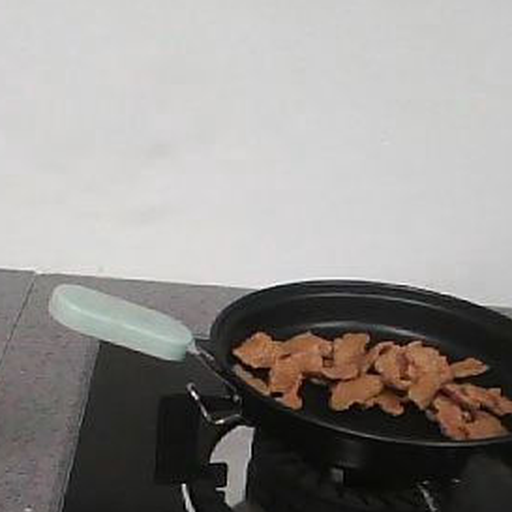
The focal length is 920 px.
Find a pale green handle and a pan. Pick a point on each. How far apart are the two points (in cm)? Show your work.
Pale green handle: pixel (87, 310), depth ≈ 38.8 cm
Pan: pixel (391, 449), depth ≈ 36.2 cm
Difference in the image plane ≈ 13.4 cm
Depth difference = 38.8 − 36.2 = 2.6 cm
Distance = √(difference in the image plane² + depth difference²) = √(13.4² + 2.6²) = 13.6 cm
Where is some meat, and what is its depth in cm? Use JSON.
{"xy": [391, 376], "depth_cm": 43.7}
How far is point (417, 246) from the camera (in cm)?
69.4
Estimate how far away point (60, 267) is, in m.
0.715
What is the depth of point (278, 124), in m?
0.653
